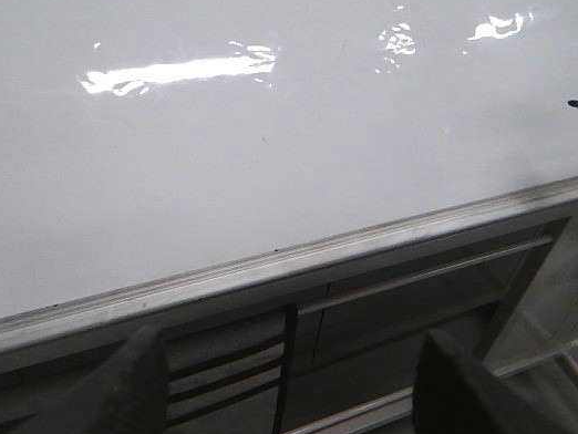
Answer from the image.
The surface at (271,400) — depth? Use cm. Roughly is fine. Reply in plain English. In camera coordinates, the surface at (271,400) has a depth of 56 centimetres.
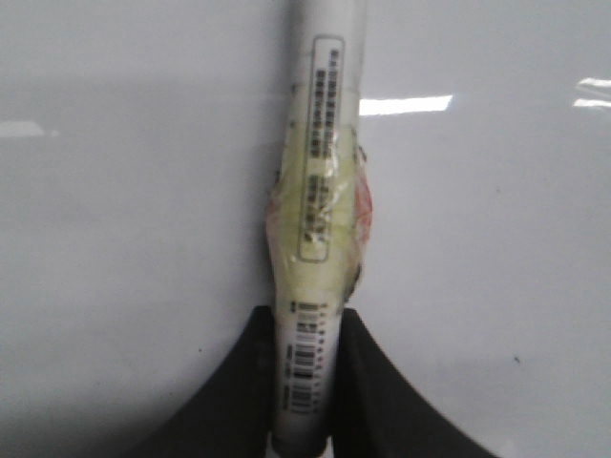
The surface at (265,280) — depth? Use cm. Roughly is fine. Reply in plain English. In camera coordinates, the surface at (265,280) has a depth of 12 centimetres.
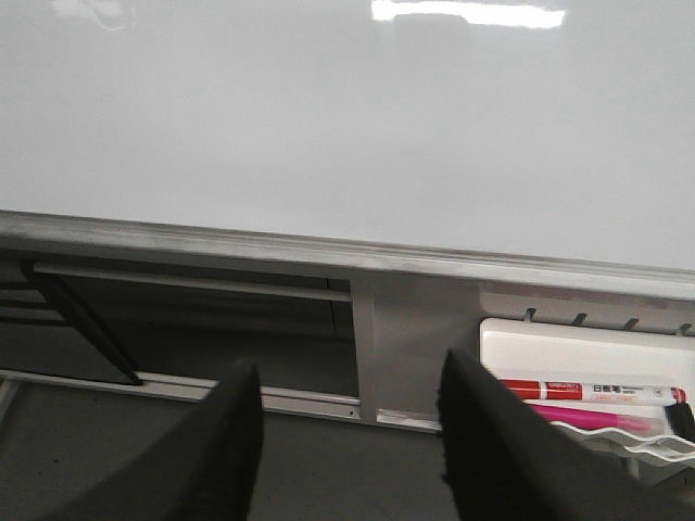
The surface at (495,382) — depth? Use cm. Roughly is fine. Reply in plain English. In camera coordinates, the surface at (495,382) has a depth of 10 centimetres.
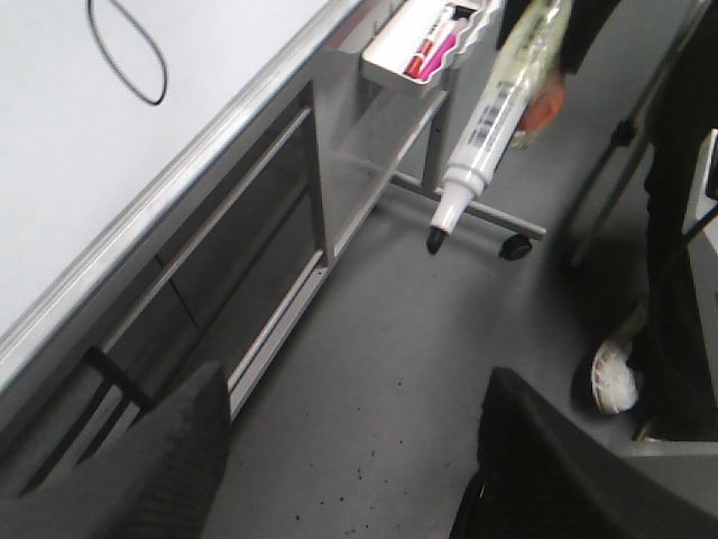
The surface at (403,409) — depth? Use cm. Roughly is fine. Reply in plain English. In camera coordinates, the surface at (403,409) has a depth of 109 centimetres.
